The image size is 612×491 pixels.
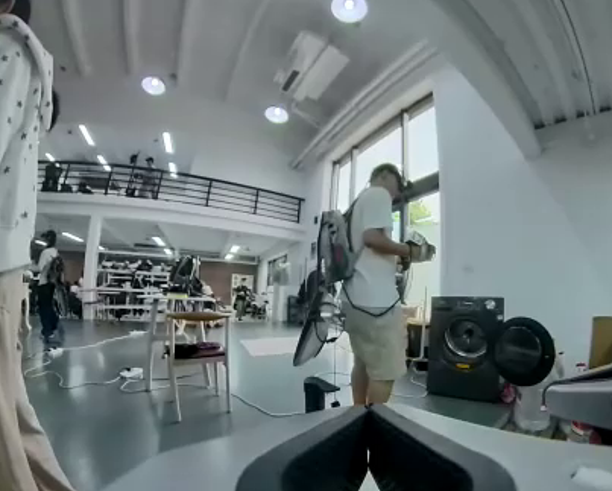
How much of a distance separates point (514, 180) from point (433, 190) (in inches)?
50.57

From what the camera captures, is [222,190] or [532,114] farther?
[222,190]

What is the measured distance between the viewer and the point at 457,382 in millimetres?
1351

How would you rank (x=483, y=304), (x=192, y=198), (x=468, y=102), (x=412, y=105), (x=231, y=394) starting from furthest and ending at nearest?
1. (x=192, y=198)
2. (x=412, y=105)
3. (x=468, y=102)
4. (x=231, y=394)
5. (x=483, y=304)

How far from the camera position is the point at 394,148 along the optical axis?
4.067 m

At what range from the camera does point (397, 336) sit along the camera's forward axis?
987 mm

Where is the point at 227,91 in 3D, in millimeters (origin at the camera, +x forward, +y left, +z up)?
(5637, 2141, 3897)

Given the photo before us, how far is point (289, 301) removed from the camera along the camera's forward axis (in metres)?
5.560

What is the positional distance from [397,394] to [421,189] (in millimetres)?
2892

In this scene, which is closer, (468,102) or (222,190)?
(468,102)

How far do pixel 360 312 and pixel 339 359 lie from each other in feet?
6.110

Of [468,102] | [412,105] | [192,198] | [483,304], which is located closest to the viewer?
[483,304]

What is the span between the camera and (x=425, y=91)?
3390 millimetres

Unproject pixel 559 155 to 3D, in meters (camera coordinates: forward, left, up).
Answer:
(1.349, -2.299, 1.030)

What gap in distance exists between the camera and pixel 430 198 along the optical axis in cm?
316.2

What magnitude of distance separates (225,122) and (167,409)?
254.87 inches

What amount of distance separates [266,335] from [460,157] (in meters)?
4.097

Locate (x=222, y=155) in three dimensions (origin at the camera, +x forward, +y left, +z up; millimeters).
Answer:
(5980, 2167, 2290)

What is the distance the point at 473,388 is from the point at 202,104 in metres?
7.724

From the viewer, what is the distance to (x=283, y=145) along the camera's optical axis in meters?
6.532

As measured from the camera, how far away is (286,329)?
180.17 inches

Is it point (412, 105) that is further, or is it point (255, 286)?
point (255, 286)

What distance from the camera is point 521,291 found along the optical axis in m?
1.545
